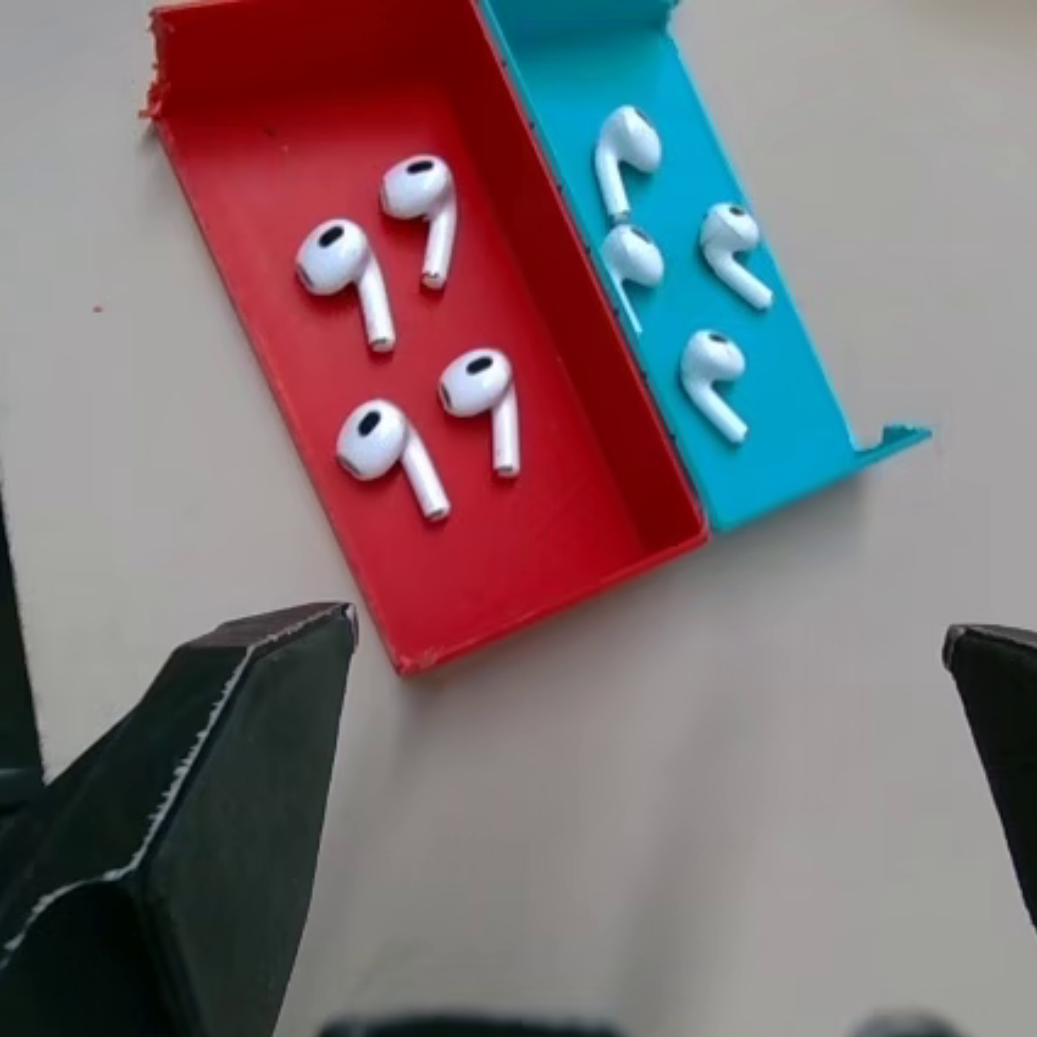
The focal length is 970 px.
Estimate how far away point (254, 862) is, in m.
0.073
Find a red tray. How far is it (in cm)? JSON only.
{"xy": [289, 103], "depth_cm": 23.3}
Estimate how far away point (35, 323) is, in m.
0.210
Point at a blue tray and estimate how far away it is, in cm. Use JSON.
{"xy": [586, 59], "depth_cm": 26.8}
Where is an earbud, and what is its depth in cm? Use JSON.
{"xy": [374, 440], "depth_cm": 21.7}
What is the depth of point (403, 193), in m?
0.231
